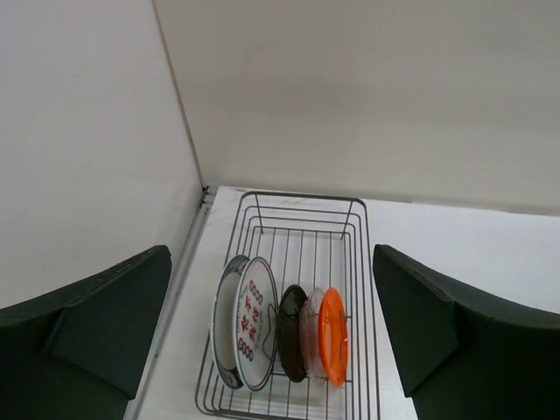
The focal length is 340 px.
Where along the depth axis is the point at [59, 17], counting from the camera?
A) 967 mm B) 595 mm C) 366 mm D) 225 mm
C
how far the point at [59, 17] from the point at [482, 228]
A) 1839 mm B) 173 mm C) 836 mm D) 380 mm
C
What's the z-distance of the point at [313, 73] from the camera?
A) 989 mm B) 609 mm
B
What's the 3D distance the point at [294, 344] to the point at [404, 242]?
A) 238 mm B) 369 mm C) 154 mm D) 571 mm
B
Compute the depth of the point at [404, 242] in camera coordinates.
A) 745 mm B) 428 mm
A
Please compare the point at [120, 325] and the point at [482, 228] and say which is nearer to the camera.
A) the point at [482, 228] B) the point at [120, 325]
B
